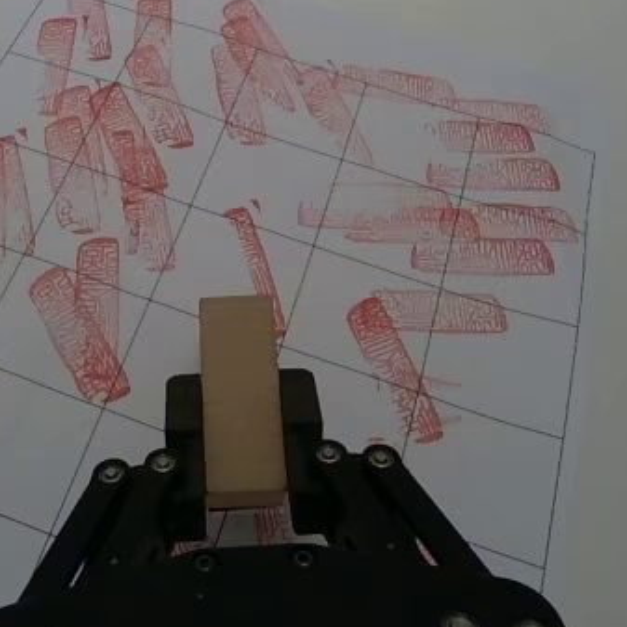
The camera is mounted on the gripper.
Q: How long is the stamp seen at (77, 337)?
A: 42 millimeters
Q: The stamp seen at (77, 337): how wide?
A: 13 millimeters
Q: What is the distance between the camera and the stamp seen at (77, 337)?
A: 206 millimeters
